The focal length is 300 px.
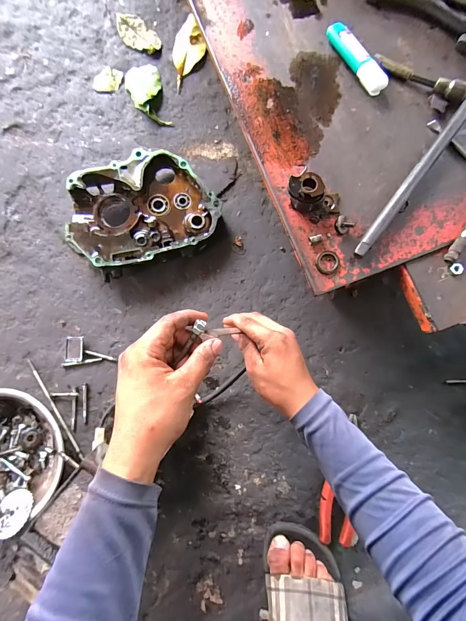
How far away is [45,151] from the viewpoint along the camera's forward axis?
566mm

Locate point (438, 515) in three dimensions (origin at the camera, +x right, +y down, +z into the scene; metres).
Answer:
(0.199, 0.198, 0.290)

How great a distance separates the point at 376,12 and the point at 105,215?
0.490 meters

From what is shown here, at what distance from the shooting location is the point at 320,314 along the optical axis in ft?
1.688

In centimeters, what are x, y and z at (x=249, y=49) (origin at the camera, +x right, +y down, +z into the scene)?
(2.2, -34.0, 39.1)

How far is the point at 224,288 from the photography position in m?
0.526

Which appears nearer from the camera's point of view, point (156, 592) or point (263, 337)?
point (263, 337)

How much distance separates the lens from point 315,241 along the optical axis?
0.352m

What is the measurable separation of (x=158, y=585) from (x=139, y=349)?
1.458 feet

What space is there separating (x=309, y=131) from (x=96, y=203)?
364 millimetres

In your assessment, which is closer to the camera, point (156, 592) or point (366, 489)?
point (366, 489)

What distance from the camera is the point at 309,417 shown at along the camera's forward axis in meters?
0.331

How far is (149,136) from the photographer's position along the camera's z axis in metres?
0.565

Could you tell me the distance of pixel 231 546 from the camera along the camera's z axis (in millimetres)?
470

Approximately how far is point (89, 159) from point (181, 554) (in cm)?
69.5

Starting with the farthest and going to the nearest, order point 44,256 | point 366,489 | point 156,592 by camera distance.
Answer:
point 44,256 > point 156,592 > point 366,489

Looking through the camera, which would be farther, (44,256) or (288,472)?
(44,256)

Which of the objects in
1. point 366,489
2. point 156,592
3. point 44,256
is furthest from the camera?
point 44,256

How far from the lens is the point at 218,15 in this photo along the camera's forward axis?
39.7 cm

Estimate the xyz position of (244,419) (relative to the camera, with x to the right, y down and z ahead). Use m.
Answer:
(0.018, 0.180, 0.495)

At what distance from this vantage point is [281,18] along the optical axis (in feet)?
1.300

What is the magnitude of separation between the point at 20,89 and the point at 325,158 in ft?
2.029

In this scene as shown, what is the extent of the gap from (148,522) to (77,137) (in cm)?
63.6
